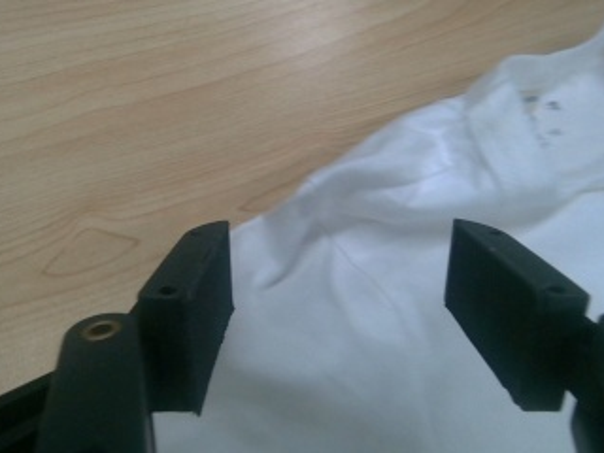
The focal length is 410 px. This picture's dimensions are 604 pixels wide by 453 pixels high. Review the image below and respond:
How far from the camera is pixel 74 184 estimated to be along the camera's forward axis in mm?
149

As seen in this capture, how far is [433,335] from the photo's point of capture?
0.140 m

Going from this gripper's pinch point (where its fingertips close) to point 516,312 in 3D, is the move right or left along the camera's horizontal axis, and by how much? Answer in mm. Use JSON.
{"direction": "right", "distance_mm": 31}

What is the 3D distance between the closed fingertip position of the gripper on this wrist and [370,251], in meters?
0.042

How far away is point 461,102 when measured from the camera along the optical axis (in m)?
0.191

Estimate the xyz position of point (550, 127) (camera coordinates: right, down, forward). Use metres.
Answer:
(0.116, -0.046, 0.191)

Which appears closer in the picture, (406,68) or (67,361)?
(67,361)

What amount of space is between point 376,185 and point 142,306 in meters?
0.116

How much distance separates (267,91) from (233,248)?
0.254 ft

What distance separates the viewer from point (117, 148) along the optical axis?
159 mm

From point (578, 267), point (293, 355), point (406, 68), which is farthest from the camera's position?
point (406, 68)

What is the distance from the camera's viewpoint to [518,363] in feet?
0.243

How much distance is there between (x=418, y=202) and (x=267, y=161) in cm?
6.2

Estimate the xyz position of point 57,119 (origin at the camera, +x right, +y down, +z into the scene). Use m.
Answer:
(-0.098, -0.043, 0.161)

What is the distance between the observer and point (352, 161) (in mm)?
168

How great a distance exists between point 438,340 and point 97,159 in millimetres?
142

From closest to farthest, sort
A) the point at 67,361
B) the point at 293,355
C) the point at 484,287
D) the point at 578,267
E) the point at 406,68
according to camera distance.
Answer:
1. the point at 67,361
2. the point at 484,287
3. the point at 293,355
4. the point at 578,267
5. the point at 406,68

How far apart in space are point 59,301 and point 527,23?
26.6 cm

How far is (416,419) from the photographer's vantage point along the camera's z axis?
0.416ft

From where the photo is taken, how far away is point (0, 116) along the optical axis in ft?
0.521

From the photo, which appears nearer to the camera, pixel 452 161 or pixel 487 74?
pixel 452 161

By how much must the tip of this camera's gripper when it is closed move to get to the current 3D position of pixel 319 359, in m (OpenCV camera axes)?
(-0.002, 0.035, 0.018)

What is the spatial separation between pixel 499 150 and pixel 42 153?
18.4 cm

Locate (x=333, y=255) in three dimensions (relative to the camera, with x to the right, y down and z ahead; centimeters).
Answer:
(1.1, 1.1, 14.9)

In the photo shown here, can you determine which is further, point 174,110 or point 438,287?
point 174,110

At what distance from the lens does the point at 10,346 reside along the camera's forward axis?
0.122m

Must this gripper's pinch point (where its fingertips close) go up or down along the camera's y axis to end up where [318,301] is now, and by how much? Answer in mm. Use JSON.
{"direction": "down", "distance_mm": 18}
